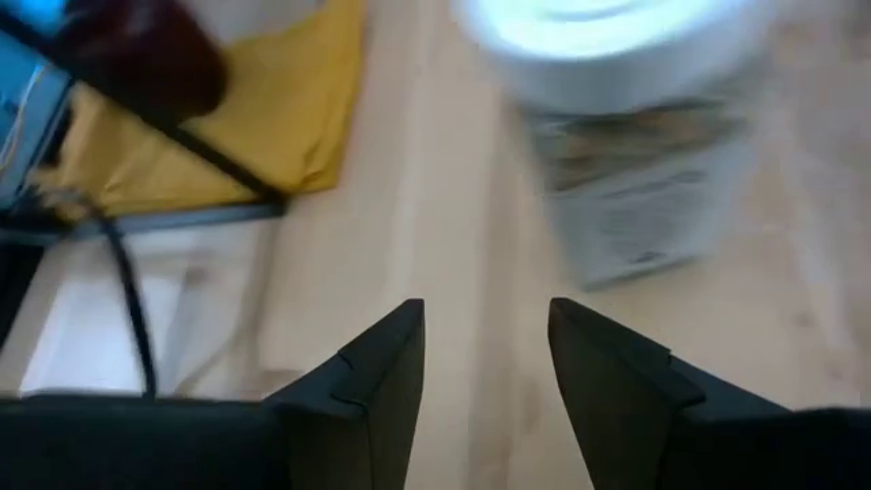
TCP delta to the yellow cloth at (276, 127) ... left: 98 mm, then up: 37 mm, then forward: 147 mm
